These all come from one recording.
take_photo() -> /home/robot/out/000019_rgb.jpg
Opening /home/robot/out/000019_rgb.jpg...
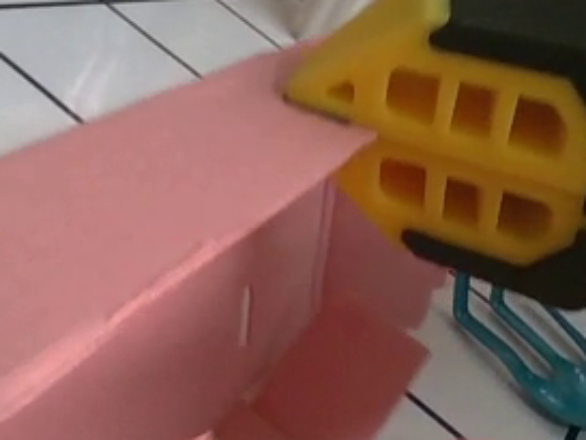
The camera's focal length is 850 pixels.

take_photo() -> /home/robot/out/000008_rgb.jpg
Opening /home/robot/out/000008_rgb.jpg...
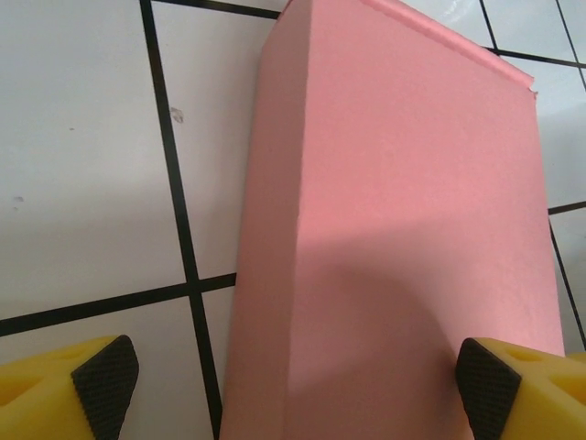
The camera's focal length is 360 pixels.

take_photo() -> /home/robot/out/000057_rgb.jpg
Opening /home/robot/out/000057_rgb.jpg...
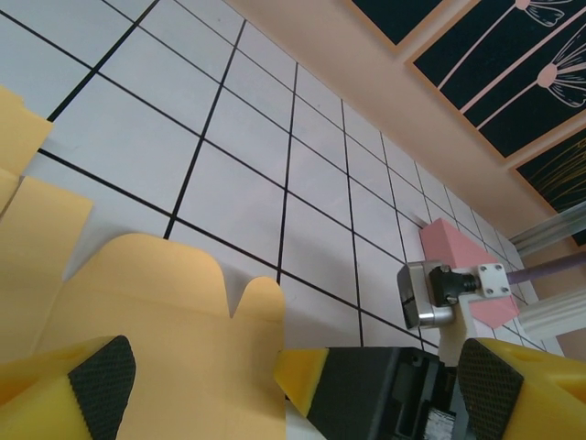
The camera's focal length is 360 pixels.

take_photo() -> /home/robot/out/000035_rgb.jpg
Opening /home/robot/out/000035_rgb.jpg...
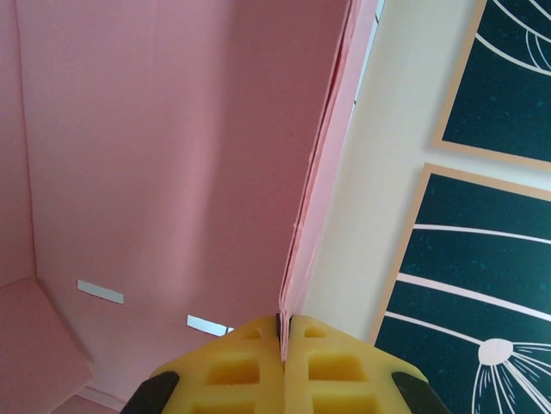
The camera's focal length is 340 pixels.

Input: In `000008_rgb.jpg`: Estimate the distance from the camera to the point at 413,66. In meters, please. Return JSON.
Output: {"value_m": 0.119}
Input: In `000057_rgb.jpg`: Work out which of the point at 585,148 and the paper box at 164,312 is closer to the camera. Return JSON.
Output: {"value": "paper box at 164,312"}
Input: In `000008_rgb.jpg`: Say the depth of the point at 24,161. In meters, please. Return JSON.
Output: {"value_m": 0.097}
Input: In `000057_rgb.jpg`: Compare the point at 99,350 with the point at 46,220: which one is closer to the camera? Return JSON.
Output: {"value": "point at 99,350"}
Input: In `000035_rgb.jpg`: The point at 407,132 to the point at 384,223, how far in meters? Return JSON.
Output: {"value_m": 0.125}
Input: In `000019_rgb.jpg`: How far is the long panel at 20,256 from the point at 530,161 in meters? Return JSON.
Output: {"value_m": 0.095}
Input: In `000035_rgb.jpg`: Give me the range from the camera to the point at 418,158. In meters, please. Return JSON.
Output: {"value_m": 0.443}
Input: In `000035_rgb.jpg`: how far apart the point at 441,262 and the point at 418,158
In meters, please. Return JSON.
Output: {"value_m": 0.139}
